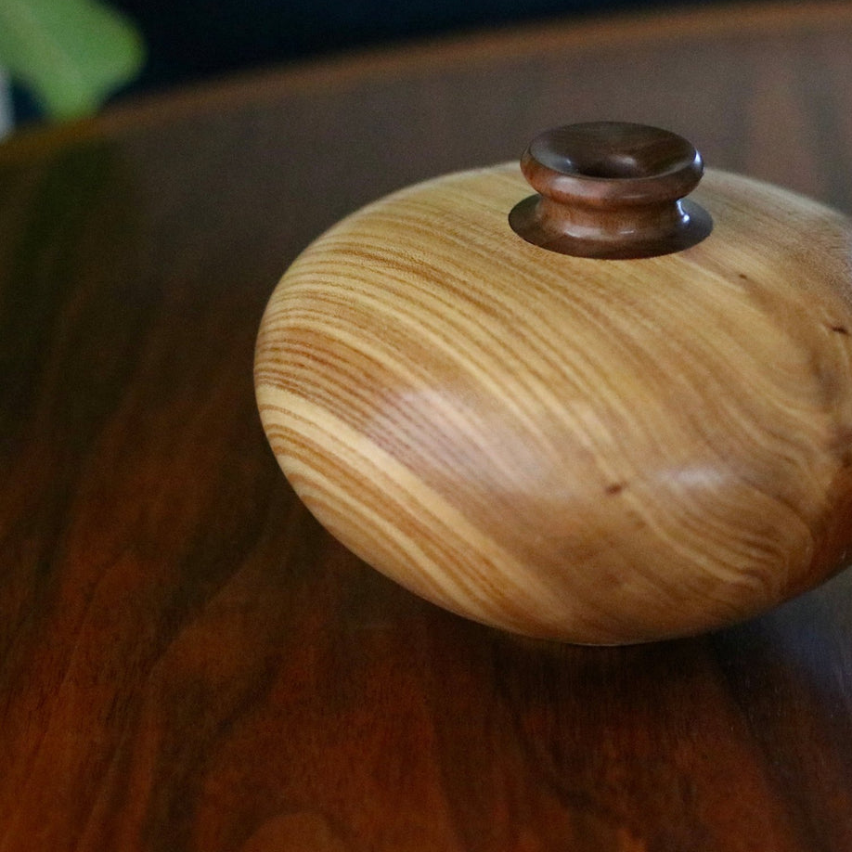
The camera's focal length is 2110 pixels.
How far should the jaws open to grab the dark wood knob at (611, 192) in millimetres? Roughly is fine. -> Around 41 millimetres
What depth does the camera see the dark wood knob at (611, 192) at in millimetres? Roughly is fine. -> Around 453 millimetres
